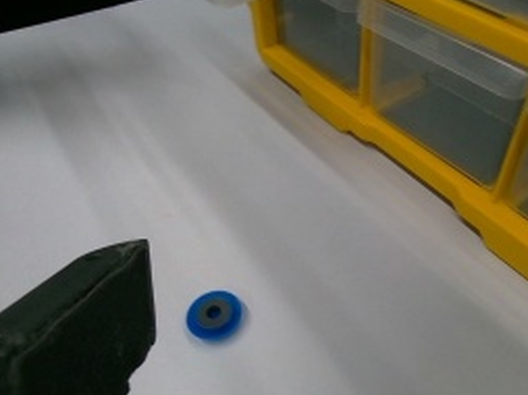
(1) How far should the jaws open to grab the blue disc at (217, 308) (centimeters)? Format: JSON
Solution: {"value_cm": 2.8}
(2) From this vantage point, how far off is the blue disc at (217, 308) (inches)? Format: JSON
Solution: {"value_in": 9.4}
